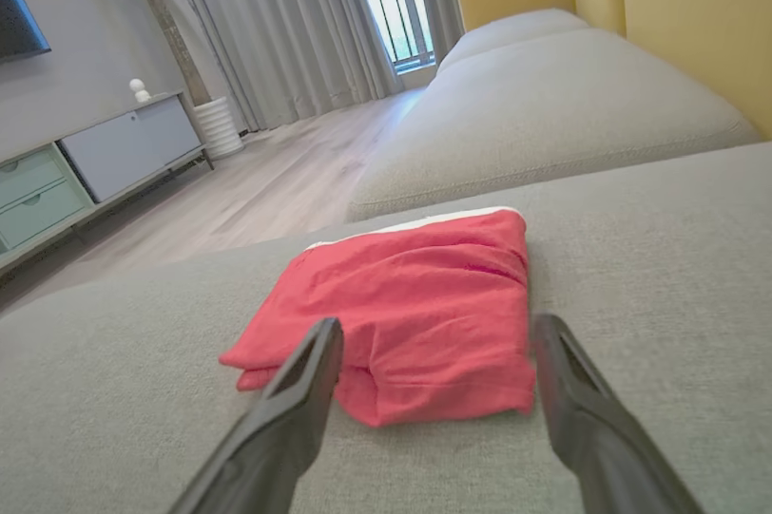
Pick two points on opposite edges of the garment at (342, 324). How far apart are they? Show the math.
Actual size ≈ 15.5 cm
Opposite edges: (242, 333), (526, 309)
Size in pixels = √((526 - 242)² + (333 - 309)²) = 285 px
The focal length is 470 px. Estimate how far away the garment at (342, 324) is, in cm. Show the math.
Depth = focal length · actual size / size in pixels = 470 · 15.5 / 285 = 25.6 cm
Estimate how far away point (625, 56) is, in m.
0.905
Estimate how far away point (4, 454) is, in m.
0.289
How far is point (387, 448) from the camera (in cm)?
21.1
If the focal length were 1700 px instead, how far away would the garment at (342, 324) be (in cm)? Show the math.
Depth = focal length · actual size / size in pixels = 1700 · 15.5 / 285 = 92.5 cm
